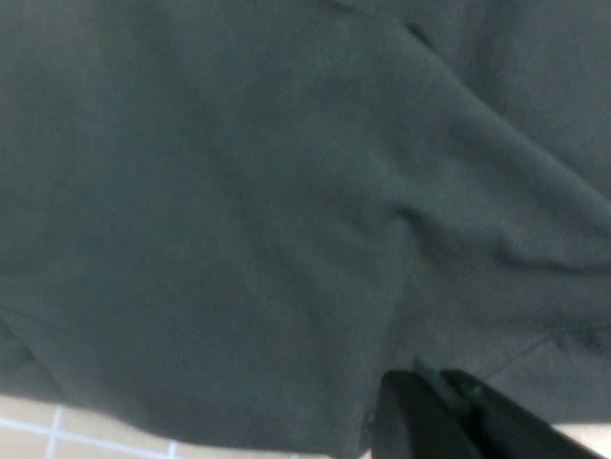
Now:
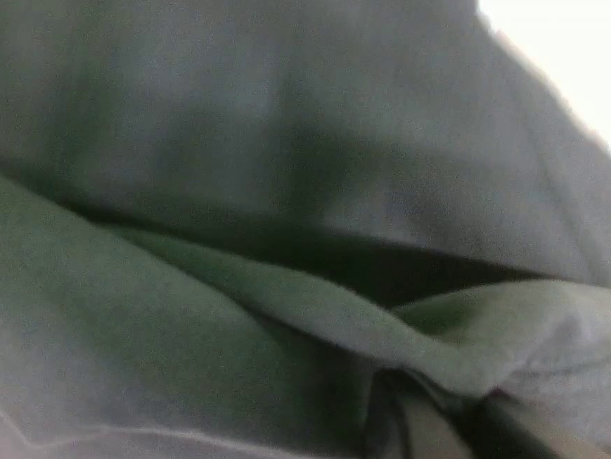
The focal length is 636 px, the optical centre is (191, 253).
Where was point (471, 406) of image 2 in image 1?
on the gripper
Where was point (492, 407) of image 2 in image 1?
on the gripper
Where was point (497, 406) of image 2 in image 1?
on the gripper
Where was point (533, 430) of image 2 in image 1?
on the gripper
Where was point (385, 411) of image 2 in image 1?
on the gripper
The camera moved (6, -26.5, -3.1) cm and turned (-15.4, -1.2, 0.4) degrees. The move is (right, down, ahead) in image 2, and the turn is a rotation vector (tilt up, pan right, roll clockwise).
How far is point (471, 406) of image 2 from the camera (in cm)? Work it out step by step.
Same point in image 1: it moves with the camera, so can't triangulate
Depth ≈ 9.6 cm
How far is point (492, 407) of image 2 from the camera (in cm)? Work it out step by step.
Same point in image 1: it moves with the camera, so can't triangulate
Depth ≈ 9.4 cm
